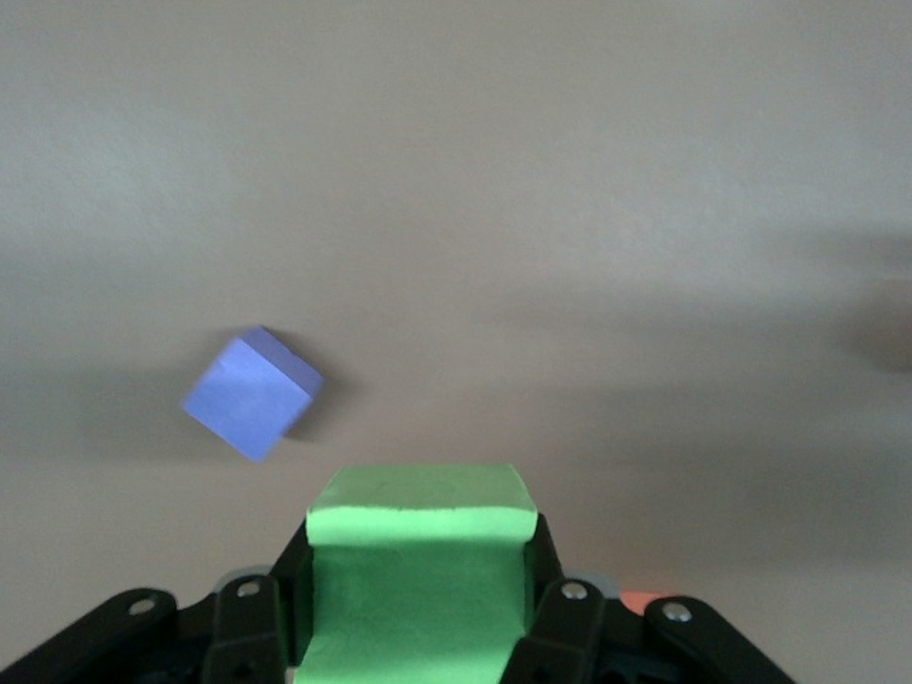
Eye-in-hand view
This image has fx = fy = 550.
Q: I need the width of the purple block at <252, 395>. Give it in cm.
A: approximately 6.4 cm
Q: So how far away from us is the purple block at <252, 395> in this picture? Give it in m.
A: approximately 0.349 m
